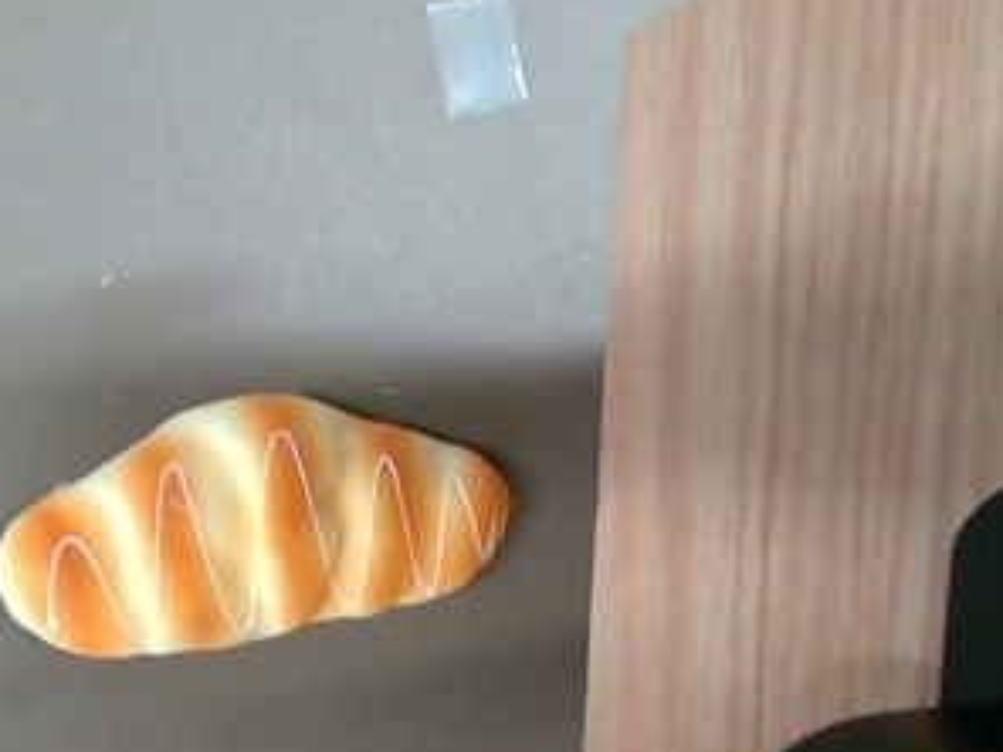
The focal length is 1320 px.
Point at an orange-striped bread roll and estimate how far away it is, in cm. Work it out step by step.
Location: (245, 530)
Edges: (218, 400), (271, 635)
Size in the image = sqrt((271 - 218)^2 + (635 - 400)^2) = 241 px
Real size: about 6.1 cm
Distance = focal length * real size / size in the image = 1320 * 6.1 / 241 = 33.4 cm
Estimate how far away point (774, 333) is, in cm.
16.2
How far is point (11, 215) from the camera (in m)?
0.329
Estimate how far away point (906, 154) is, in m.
0.143
